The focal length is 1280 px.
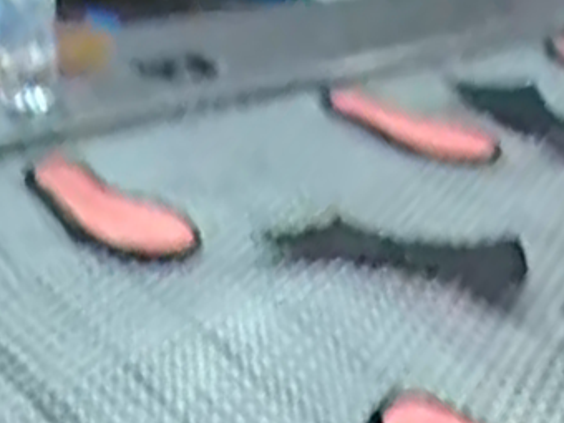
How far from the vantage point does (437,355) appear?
87.0cm

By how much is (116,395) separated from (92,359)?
53 millimetres

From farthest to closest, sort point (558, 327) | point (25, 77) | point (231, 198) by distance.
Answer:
1. point (25, 77)
2. point (231, 198)
3. point (558, 327)

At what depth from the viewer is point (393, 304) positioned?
932mm

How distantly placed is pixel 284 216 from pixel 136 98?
0.29 meters

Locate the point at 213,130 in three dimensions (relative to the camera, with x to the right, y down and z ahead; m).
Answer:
(-0.066, -0.079, 1.240)

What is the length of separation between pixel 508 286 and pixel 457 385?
13.3cm

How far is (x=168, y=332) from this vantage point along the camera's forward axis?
0.91 metres

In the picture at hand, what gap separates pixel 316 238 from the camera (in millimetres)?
1070

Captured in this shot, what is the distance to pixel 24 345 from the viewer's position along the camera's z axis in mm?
891

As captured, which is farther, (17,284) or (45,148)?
(45,148)

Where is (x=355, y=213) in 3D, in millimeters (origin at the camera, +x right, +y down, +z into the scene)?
(63, 1, 1082)

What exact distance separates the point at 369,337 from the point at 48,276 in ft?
0.85

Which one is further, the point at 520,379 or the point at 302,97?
the point at 302,97

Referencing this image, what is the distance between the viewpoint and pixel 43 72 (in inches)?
49.82

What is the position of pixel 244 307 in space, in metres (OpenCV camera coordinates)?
(-0.027, 0.069, 0.930)

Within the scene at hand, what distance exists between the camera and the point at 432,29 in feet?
5.45

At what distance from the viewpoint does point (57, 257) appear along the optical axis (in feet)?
3.35

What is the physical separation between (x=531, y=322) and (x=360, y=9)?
935 mm

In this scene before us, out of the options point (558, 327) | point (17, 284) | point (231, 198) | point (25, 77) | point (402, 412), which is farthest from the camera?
point (25, 77)

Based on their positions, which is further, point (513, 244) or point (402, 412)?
point (513, 244)

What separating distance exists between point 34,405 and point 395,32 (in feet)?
3.32

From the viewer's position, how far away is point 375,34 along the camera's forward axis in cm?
174.5
